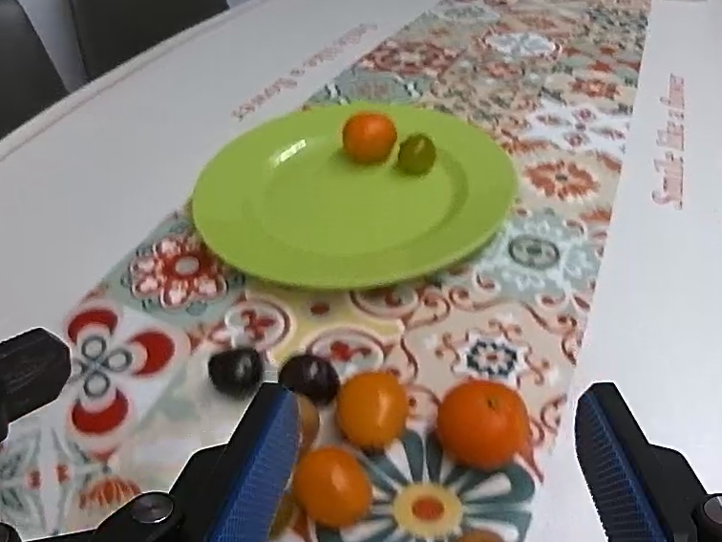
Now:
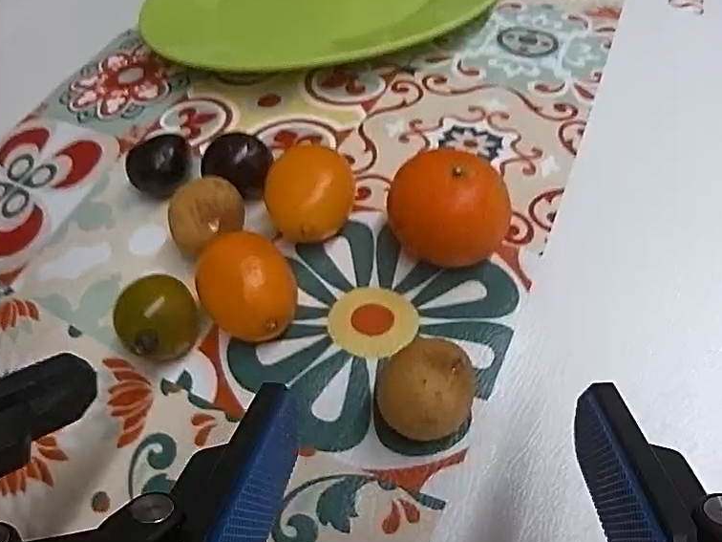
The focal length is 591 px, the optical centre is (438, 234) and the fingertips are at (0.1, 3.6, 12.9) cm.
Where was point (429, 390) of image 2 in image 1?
out of view
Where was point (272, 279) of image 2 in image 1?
[354, 482]
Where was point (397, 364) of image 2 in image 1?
out of view
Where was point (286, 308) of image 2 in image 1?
[365, 503]
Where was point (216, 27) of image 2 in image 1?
[264, 228]
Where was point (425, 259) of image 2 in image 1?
[464, 462]
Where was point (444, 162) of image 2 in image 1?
[480, 393]
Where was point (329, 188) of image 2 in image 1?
[390, 410]
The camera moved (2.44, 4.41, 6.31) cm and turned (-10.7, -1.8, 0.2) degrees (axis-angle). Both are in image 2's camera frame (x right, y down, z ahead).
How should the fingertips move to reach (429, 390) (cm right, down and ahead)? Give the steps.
In image 1: out of view, so can't triangulate
Estimated depth ≈ 14.5 cm
Right of the camera = (x − centre x) × depth / focal length = (429 − 438) × 14.5 / 591 = -0.2 cm
Down from the camera = (y − centre y) × depth / focal length = (390 − 234) × 14.5 / 591 = 3.8 cm
From the fingertips = (right, down, depth) − fingertips = (-0.2, 3.8, 14.5) − (0.1, 3.6, 12.9) = (-0.3, 0.2, 1.6) cm
Would closing now pinch that exact spot? maybe
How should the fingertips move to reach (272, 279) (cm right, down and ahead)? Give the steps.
In image 1: (354, 482)
Lens distortion: noticeable, but triangulation still works here
Corrected for the turn = (354, 482) rotated by (10.7, 1.8, -0.2) degrees = (378, 360)
Shift in x = 378 − 272 = 106 px
Pixels from centre = 378 − 438 = -60 px
Depth = (focal length × move right − pixels from centre × move ahead) / shift = (591 × 2.44 − (-60) × 6.31) / 106 = (1442.04 − (-378.6)) / 106 = 1820.64 / 106 = 17.2 cm
Right of the camera ≈ -5.0 cm
Down from the camera ≈ 1.3 cm
From the fingertips = (right, down, depth) − fingertips = (-5.0, 1.3, 17.2) − (0.1, 3.6, 12.9) = (-5.1, -2.3, 4.3) cm
Would closing now pinch that exact spot? no
